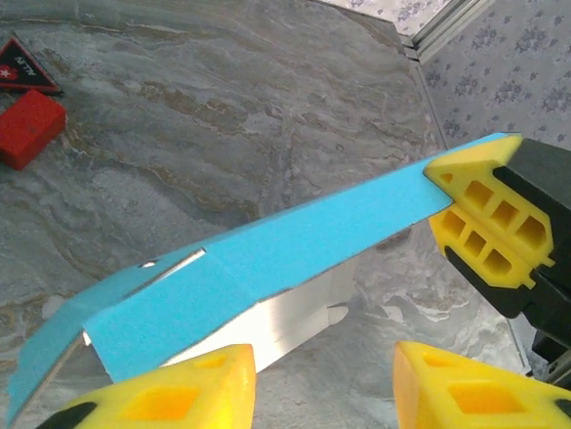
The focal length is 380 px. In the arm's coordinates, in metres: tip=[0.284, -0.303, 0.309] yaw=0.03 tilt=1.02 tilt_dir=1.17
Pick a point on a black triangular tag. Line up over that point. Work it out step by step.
Black triangular tag: pixel (22, 74)
Where the gripper would land: (129, 387)
Error right in the image ≈ -0.141 m
Error up in the image ≈ 0.256 m
Image right, in the arm's axes = (cos(yaw), sin(yaw)) = (cos(0.03), sin(0.03)) = (1.000, 0.030)
Image up, in the arm's axes = (-sin(yaw), cos(yaw)) = (-0.030, 1.000)
Move = error right · image right + error up · image up = -0.141 · (1.000, 0.030) + 0.256 · (-0.030, 1.000) = (-0.149, 0.252) m
New position = tip + move = (0.284, -0.303) + (-0.149, 0.252) = (0.135, -0.051) m
Length of the move = √((-0.149)² + 0.252²) = 0.293 m
Lined up before moving (within 0.02 m)? 0.293 ≥ 0.02, so no
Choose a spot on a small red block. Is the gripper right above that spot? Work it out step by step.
Small red block: pixel (35, 118)
Where the gripper would land: (129, 387)
Error right in the image ≈ -0.118 m
Error up in the image ≈ 0.203 m
Image right, in the arm's axes = (cos(yaw), sin(yaw)) = (cos(0.03), sin(0.03)) = (1.000, 0.030)
Image up, in the arm's axes = (-sin(yaw), cos(yaw)) = (-0.030, 1.000)
Move = error right · image right + error up · image up = -0.118 · (1.000, 0.030) + 0.203 · (-0.030, 1.000) = (-0.124, 0.199) m
New position = tip + move = (0.284, -0.303) + (-0.124, 0.199) = (0.160, -0.104) m
Length of the move = √((-0.124)² + 0.199²) = 0.234 m
Lined up (within 0.02 m)? 0.234 ≥ 0.02, so no
